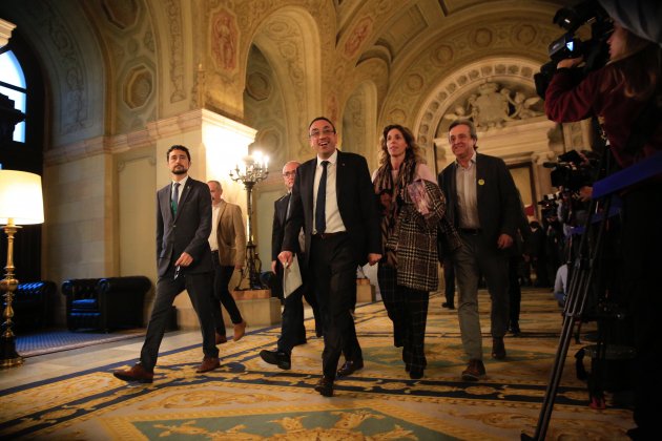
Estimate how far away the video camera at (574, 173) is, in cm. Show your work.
Opposite edges: (543, 165), (598, 165)
Physical size: about 32.8 cm
Apparent size = 598 - 543 = 55 px
Focal length: about 430 px
Distance = focal length * physical size / apparent size = 430 * 32.8 / 55 = 256.4 cm
